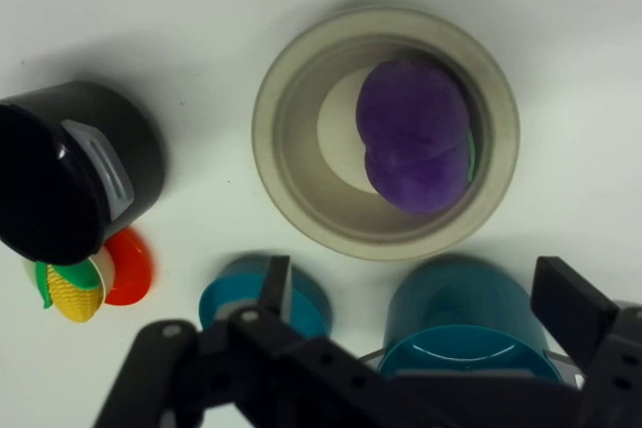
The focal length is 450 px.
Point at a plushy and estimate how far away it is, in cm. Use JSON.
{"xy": [414, 135], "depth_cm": 22.1}
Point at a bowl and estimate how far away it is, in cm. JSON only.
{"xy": [295, 141], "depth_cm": 29.4}
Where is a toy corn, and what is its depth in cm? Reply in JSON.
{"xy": [75, 294], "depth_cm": 37.0}
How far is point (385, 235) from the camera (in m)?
0.294
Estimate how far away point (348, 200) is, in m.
0.312
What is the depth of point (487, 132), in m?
0.259
